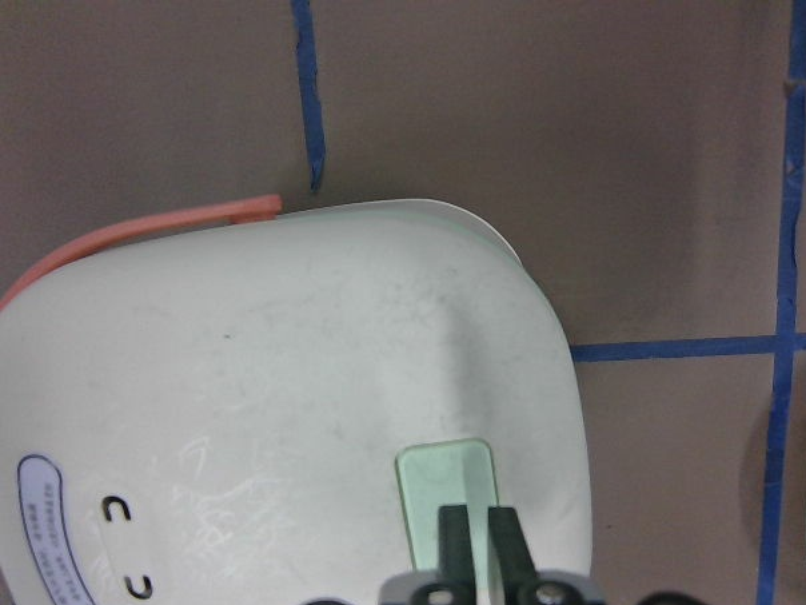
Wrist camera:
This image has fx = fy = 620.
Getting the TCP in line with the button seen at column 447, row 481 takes 0.3 inches to the left and 0.6 inches up.
